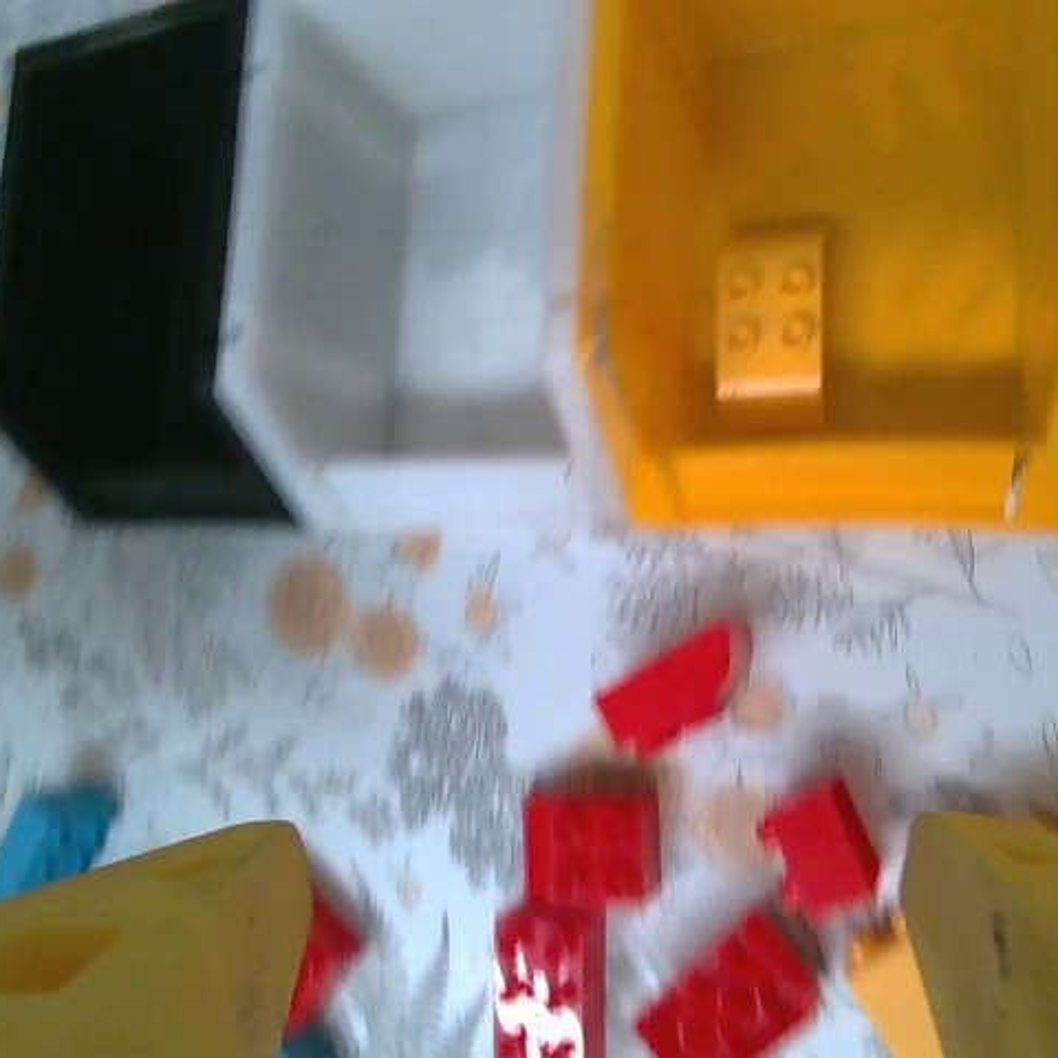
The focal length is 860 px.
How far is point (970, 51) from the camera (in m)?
0.265
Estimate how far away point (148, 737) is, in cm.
36.7
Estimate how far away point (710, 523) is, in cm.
25.2
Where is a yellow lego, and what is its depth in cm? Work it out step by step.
Location: (768, 276)
Edges: (717, 317), (821, 317)
Size in the image = 821 − 717 = 104 px
Physical size ≈ 3.1 cm
Depth = focal length × physical size / size in the image = 860 × 3.1 / 104 = 25.6 cm
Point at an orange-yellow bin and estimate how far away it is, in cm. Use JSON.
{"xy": [937, 133], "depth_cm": 26.6}
